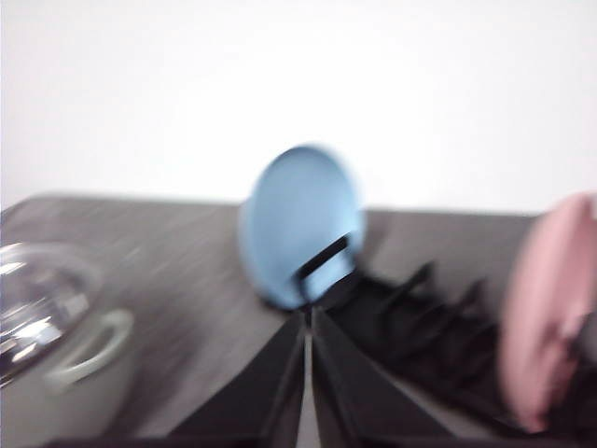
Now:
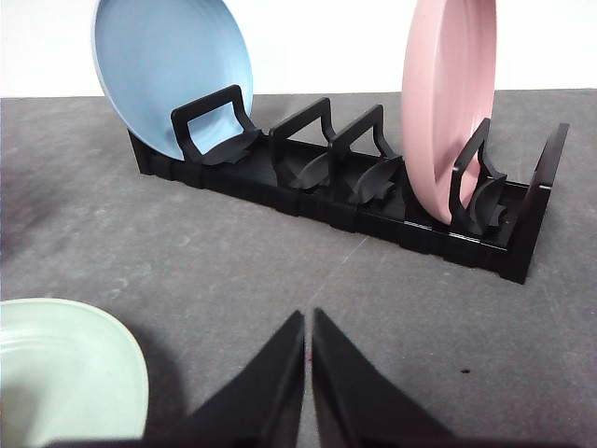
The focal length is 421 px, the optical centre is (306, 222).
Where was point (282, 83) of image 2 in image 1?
[383, 201]
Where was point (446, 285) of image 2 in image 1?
out of view
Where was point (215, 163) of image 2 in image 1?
[325, 308]
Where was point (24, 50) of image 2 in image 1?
[169, 165]
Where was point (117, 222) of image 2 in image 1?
hidden
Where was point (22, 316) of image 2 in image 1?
out of view
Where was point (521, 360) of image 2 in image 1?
out of view
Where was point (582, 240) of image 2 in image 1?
out of view
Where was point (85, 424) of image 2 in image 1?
out of view
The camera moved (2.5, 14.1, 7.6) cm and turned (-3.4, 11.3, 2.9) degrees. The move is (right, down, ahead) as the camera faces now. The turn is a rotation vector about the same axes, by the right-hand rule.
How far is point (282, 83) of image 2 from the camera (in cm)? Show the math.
Match in image 1: (383, 201)
Lens distortion: small
With the camera's turn undone = (383, 201) rotated by (3.4, -11.3, -2.9) degrees = (298, 175)
Shift in y = 175 - 83 = 92 px
Pixels from centre = 175 - 222 = -47 px
Depth = (focal length * move down - pixels from centre * move ahead) / shift = (421 * 14.1 - (-47) * 7.6) / 92 = (5936.1 - (-357.2)) / 92 = 6293.3 / 92 = 68.4 cm
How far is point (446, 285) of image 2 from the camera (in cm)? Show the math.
Match in image 1: out of view, so can't triangulate
Depth ~ 30.6 cm
